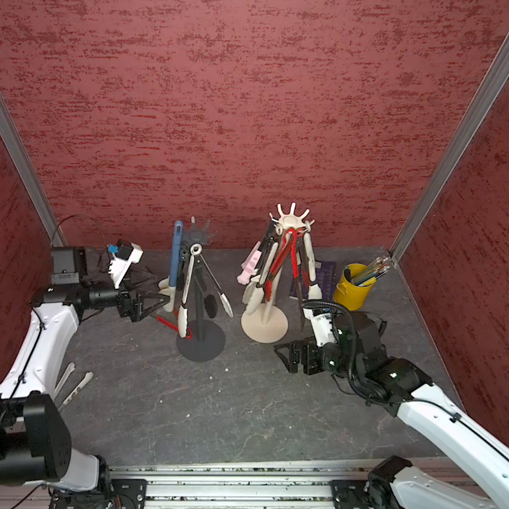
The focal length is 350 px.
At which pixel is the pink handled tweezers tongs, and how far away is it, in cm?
(249, 267), 80.0 cm
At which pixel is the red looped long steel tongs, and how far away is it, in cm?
(296, 234), 72.3 cm
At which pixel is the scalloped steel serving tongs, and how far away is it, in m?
(254, 291), 0.822 m
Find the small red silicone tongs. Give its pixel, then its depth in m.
(292, 232), 0.704 m
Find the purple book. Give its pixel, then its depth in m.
(326, 273), 1.160 m
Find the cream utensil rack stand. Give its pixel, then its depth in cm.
(264, 324), 103.8 cm
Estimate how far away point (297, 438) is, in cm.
84.0
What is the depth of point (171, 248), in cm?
71.0
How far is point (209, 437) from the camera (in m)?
0.841
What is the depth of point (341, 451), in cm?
82.2
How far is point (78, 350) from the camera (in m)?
0.991
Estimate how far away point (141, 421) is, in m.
0.864
